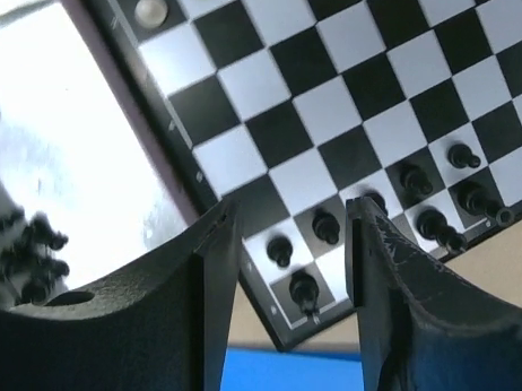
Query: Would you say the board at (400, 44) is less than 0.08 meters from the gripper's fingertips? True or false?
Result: False
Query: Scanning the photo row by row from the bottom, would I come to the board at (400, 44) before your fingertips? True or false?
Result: False
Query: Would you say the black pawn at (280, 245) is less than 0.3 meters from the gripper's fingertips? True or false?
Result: True
